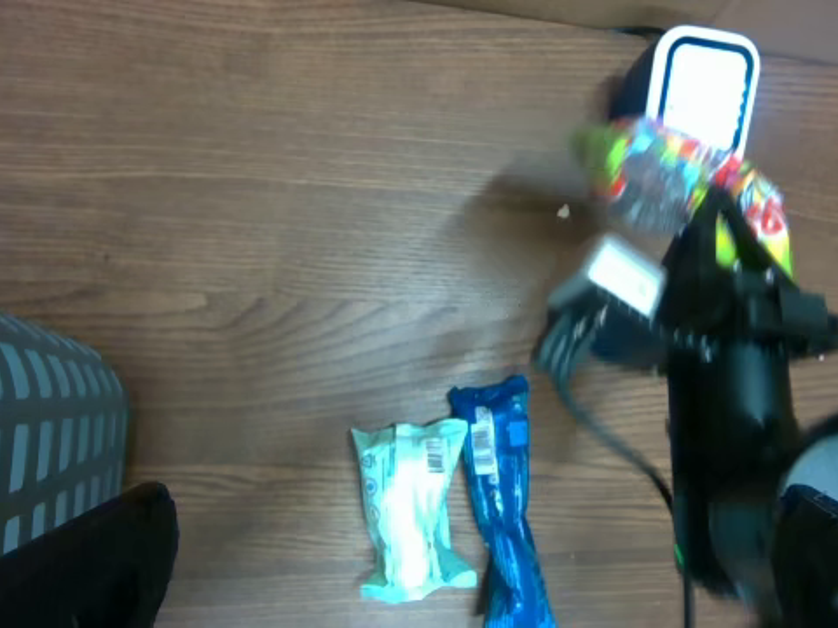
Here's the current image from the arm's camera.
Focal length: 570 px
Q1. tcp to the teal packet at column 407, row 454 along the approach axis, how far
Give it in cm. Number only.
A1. 24.7

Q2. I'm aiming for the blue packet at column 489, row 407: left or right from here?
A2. right

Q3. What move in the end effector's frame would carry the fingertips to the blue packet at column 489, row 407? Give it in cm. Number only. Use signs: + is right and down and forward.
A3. 1.6, 17.8, 28.4

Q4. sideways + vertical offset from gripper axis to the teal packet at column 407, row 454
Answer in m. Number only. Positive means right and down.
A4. -0.043, 0.193

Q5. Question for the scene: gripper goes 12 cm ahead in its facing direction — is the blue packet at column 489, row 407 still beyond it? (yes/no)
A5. yes

